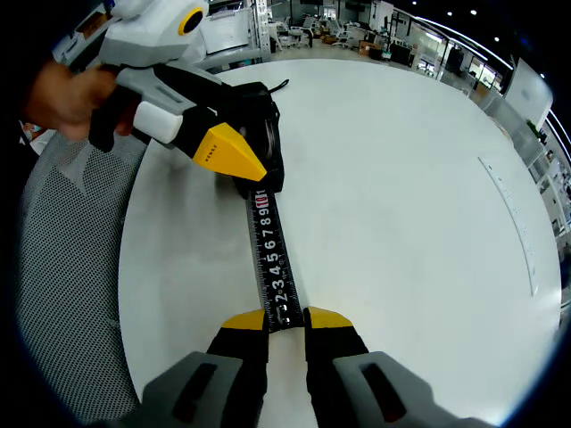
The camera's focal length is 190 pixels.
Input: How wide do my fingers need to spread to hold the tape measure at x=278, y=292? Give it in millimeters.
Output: 22 millimeters
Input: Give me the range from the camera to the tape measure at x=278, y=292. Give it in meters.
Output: 0.12 meters
